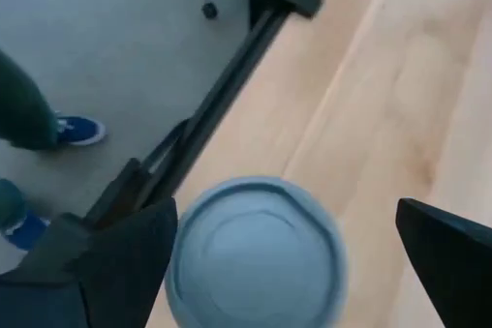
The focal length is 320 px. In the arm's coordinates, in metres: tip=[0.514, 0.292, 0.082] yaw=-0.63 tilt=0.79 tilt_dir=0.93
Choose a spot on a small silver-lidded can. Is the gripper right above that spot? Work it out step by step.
Small silver-lidded can: pixel (256, 255)
Spot straight below the gripper: (291, 214)
Error right in the image: about -0.012 m
Error up in the image: about -0.014 m
Image right, in the arm's axes = (cos(yaw), sin(yaw)) = (cos(-0.63), sin(-0.63)) = (0.808, -0.589)
Image up, in the arm's axes = (-sin(yaw), cos(yaw)) = (0.589, 0.808)
Move = error right * image right + error up * image up = -0.012 * (0.808, -0.589) + (-0.014) * (0.589, 0.808) = (-0.018, -0.004) m
Goal = tip + move = (0.514, 0.292) + (-0.018, -0.004) = (0.496, 0.288) m
Distance to move = sqrt((-0.018)^2 + (-0.004)^2) = 0.018 m
Lined up (within 0.02 m)? 0.018 < 0.02, so yes
